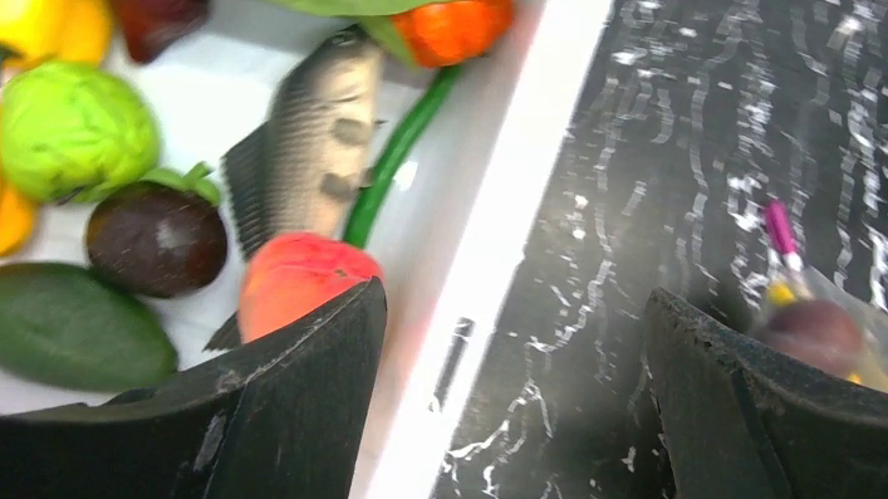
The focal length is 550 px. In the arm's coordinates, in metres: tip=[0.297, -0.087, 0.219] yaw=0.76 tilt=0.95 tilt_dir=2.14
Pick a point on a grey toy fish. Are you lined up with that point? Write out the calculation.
Grey toy fish: pixel (297, 172)
Spot straight below the gripper: (473, 287)
Offset right in the picture ≈ -0.081 m
Offset up in the picture ≈ 0.057 m
Picture right, in the arm's axes = (cos(yaw), sin(yaw)) = (cos(0.76), sin(0.76)) = (0.725, 0.689)
Picture up, in the arm's axes = (-sin(yaw), cos(yaw)) = (-0.689, 0.725)
Move = offset right × picture right + offset up × picture up = -0.081 × (0.725, 0.689) + 0.057 × (-0.689, 0.725) = (-0.098, -0.014) m
New position = tip + move = (0.297, -0.087) + (-0.098, -0.014) = (0.199, -0.101) m
Length of the move = √((-0.098)² + (-0.014)²) = 0.099 m
Lined up (within 0.02 m)? 0.099 ≥ 0.02, so no
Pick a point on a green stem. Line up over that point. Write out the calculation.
Green stem: pixel (423, 112)
Spot straight below the gripper: (473, 287)
Offset right in the picture ≈ -0.010 m
Offset up in the picture ≈ 0.101 m
Picture right, in the arm's axes = (cos(yaw), sin(yaw)) = (cos(0.76), sin(0.76)) = (0.725, 0.689)
Picture up, in the arm's axes = (-sin(yaw), cos(yaw)) = (-0.689, 0.725)
Move = offset right × picture right + offset up × picture up = -0.010 × (0.725, 0.689) + 0.101 × (-0.689, 0.725) = (-0.077, 0.066) m
New position = tip + move = (0.297, -0.087) + (-0.077, 0.066) = (0.220, -0.021) m
Length of the move = √((-0.077)² + 0.066²) = 0.101 m
Lined up before the move (within 0.02 m)? 0.101 ≥ 0.02, so no
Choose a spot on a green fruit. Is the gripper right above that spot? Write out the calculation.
Green fruit: pixel (79, 132)
Spot straight below the gripper: (473, 287)
Offset right in the picture ≈ -0.172 m
Offset up in the picture ≈ 0.069 m
Picture right, in the arm's axes = (cos(yaw), sin(yaw)) = (cos(0.76), sin(0.76)) = (0.725, 0.689)
Picture up, in the arm's axes = (-sin(yaw), cos(yaw)) = (-0.689, 0.725)
Move = offset right × picture right + offset up × picture up = -0.172 × (0.725, 0.689) + 0.069 × (-0.689, 0.725) = (-0.172, -0.068) m
New position = tip + move = (0.297, -0.087) + (-0.172, -0.068) = (0.125, -0.155) m
Length of the move = √((-0.172)² + (-0.068)²) = 0.185 m
Lined up (within 0.02 m)? 0.185 ≥ 0.02, so no
